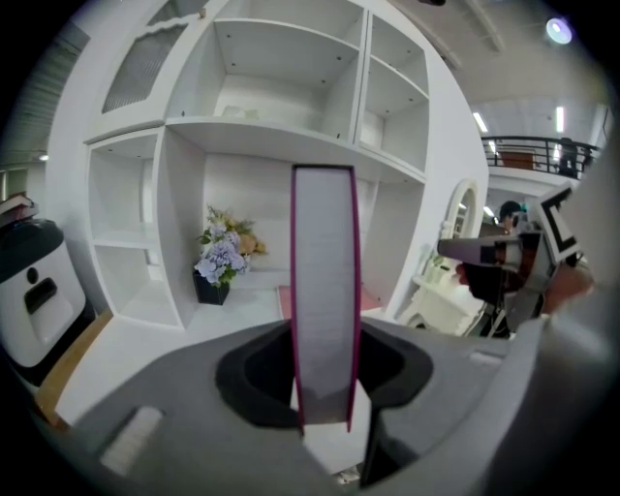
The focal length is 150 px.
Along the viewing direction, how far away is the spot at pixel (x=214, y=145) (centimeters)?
31.5

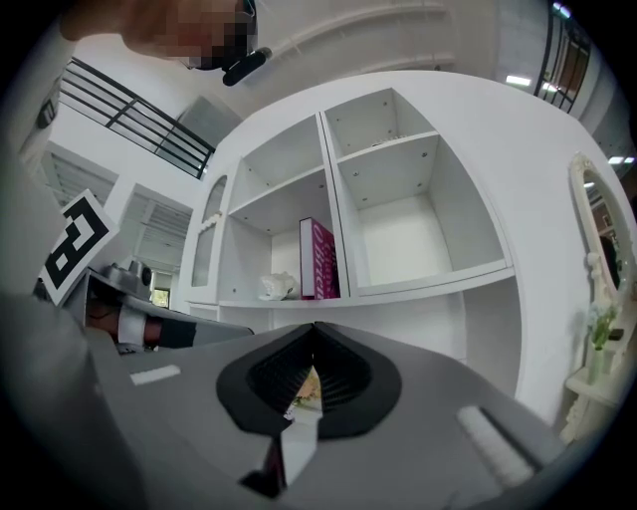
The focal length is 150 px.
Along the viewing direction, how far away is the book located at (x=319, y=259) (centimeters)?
29.2

